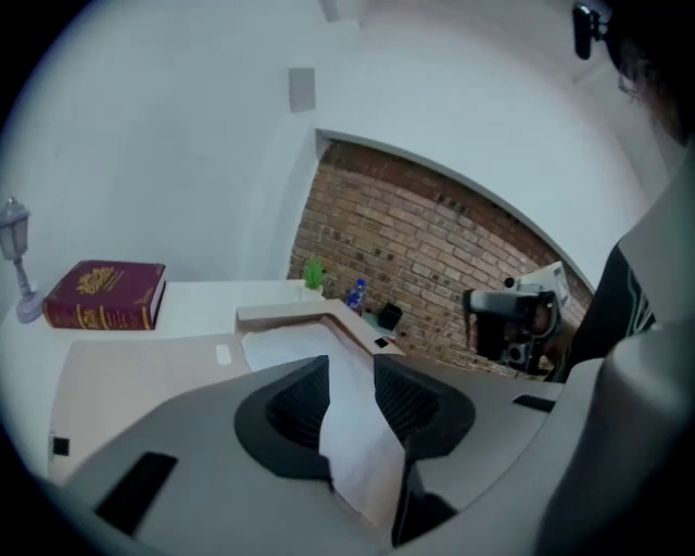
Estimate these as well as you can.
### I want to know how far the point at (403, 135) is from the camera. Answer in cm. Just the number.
60.0

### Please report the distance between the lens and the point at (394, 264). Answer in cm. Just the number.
88.6

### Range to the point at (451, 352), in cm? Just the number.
93.6

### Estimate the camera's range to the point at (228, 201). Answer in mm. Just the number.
569

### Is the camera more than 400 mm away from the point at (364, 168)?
yes

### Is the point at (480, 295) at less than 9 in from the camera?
yes

